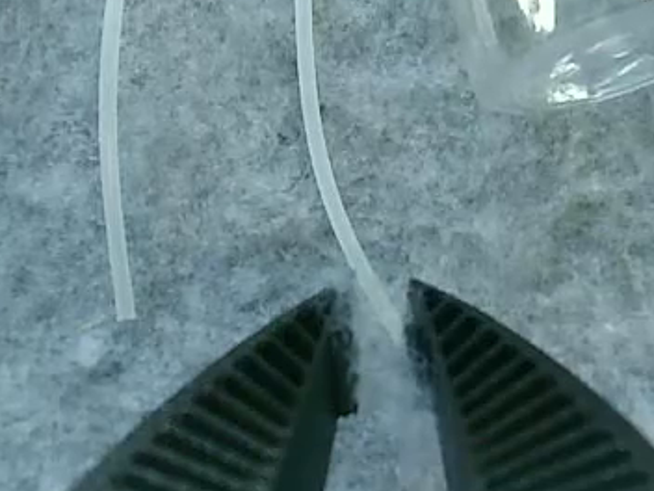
less depth (point column 433, row 328 vs point column 179, row 339) ... point column 433, row 328
point column 103, row 183 depth value ... 163 mm
depth at point column 372, row 244 ... 147 mm
point column 569, row 2 z-depth ... 138 mm
